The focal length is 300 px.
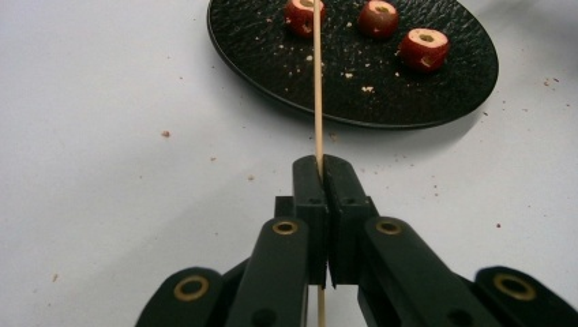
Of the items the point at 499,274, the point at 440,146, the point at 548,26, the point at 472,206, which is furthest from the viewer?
the point at 548,26

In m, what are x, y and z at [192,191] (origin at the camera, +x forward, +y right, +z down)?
(0.150, -0.049, 0.014)

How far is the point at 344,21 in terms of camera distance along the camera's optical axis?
0.779 feet

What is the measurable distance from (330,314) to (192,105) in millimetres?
139

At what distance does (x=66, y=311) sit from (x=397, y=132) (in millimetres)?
189

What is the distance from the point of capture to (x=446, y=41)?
0.637 feet

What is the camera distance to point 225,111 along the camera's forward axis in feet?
0.599

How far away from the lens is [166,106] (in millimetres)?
180

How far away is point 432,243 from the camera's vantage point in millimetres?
148

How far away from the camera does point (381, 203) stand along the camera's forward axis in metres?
0.158

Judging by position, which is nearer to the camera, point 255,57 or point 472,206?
point 472,206

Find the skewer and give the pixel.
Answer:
(318, 87)

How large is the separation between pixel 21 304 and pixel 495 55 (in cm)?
29.9

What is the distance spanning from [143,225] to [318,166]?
0.091 meters

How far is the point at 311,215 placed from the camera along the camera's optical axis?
7.7 cm

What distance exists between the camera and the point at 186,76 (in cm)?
19.6

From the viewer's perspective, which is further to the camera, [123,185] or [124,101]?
[124,101]

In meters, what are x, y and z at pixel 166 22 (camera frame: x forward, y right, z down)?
(0.227, -0.095, -0.109)
